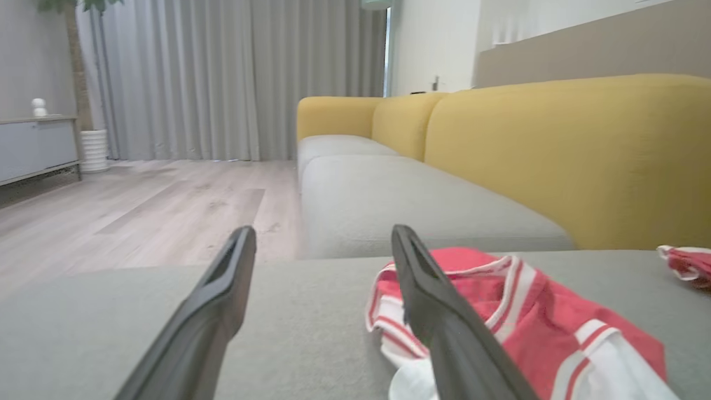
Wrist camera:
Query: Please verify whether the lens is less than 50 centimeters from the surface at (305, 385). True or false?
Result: True.
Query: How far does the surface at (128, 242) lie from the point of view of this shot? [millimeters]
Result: 1402 millimeters or so.
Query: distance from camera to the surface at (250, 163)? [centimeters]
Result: 343 centimeters.
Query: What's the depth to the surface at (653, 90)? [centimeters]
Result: It's about 71 centimeters away.
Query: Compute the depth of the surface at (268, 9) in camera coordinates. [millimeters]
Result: The depth is 3358 millimeters.
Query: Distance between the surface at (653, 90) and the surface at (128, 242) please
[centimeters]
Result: Close to 177 centimeters.
